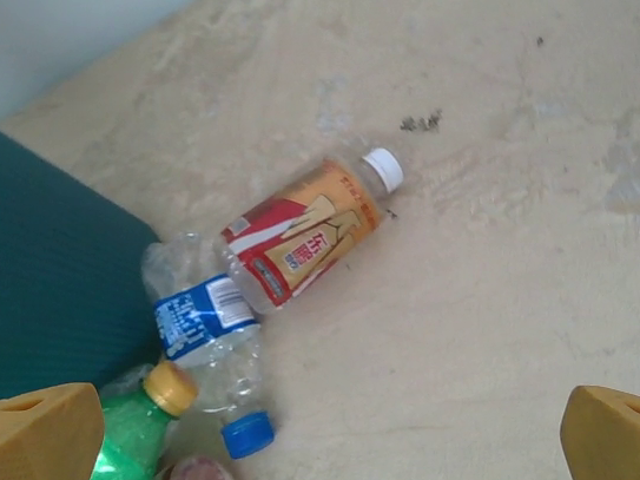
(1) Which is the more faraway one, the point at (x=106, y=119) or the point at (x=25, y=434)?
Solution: The point at (x=106, y=119).
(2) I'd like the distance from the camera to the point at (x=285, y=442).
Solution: Approximately 304 mm.
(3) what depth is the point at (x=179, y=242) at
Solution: Approximately 341 mm.
